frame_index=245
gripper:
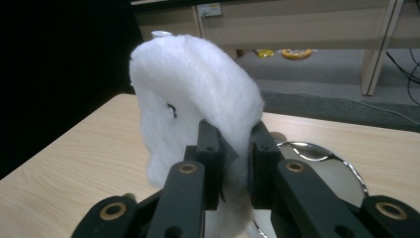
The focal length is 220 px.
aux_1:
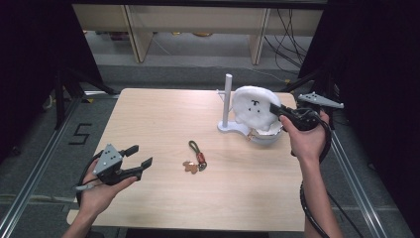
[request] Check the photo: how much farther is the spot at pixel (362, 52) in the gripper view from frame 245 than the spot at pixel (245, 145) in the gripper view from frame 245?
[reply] 1.754 metres.
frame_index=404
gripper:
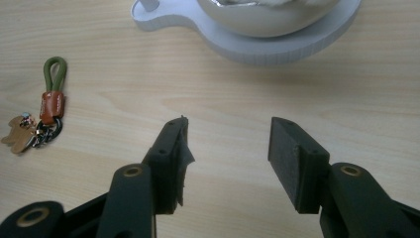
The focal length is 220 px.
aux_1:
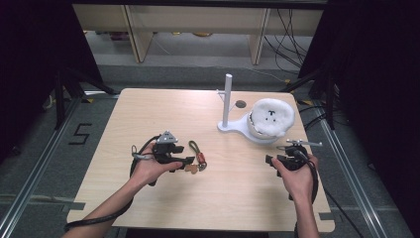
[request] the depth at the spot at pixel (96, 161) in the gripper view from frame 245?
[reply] 0.477 metres.
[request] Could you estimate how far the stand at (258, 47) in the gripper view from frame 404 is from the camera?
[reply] 0.197 metres.
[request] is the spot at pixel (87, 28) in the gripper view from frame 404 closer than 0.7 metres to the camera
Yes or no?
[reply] Yes.
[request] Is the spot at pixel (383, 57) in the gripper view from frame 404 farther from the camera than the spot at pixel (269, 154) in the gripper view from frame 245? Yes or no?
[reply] Yes.
